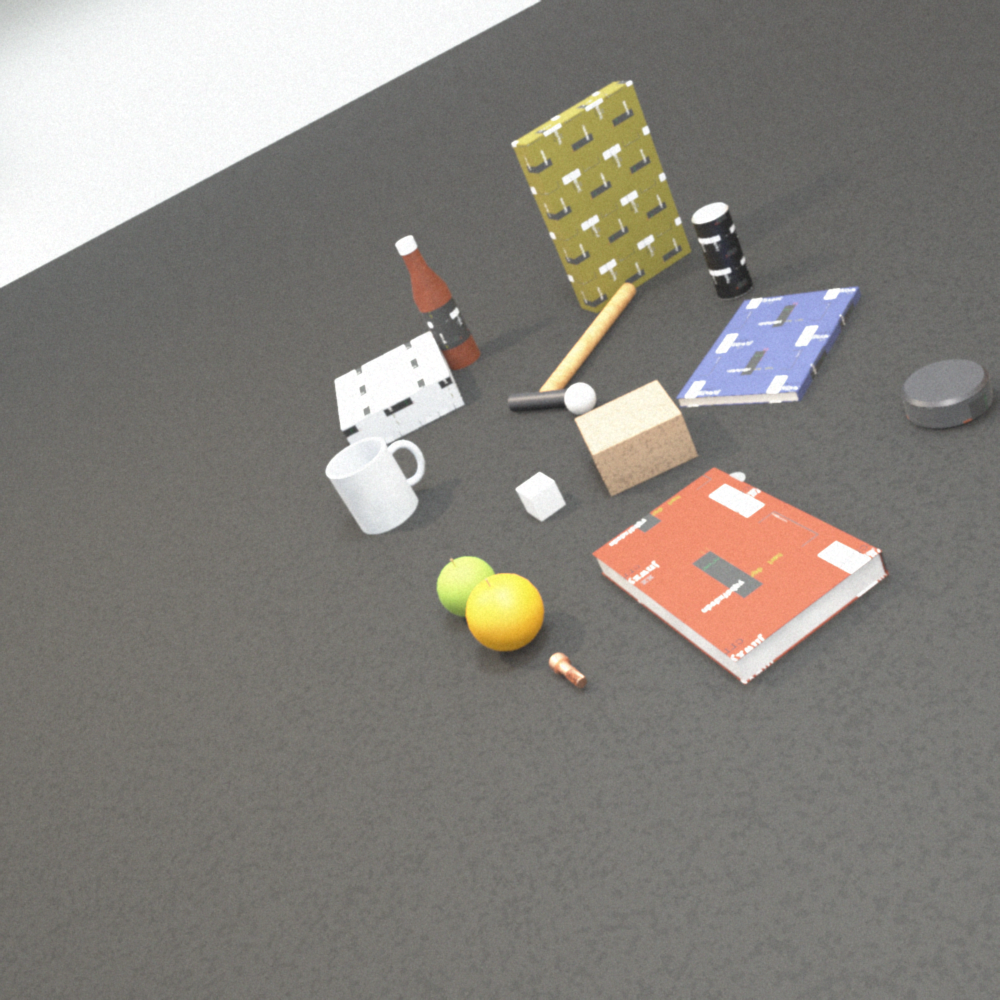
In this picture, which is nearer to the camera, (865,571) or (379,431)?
(865,571)

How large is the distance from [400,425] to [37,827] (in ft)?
2.469

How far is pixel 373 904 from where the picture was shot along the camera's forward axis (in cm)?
83.6

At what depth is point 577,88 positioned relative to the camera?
121.05 inches

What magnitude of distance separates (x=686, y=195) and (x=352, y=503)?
38.96 inches

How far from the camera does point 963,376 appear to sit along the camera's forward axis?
101.1cm

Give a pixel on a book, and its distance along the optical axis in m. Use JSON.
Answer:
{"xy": [770, 349], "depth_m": 1.263}

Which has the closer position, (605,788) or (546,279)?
(605,788)

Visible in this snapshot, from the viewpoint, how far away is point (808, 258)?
4.778 feet

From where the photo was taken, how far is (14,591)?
1.743 metres

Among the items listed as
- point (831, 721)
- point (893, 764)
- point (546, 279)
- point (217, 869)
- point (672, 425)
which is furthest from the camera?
point (546, 279)

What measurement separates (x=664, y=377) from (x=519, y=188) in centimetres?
125.4

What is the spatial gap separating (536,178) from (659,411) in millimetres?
548

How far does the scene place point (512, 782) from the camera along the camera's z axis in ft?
2.886

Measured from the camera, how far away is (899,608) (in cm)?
84.9

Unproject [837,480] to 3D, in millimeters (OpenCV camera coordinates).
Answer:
(351, -20, 1021)

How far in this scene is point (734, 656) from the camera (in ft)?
2.774

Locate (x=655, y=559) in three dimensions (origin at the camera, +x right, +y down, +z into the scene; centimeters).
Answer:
(15.8, 6.0, 99.7)
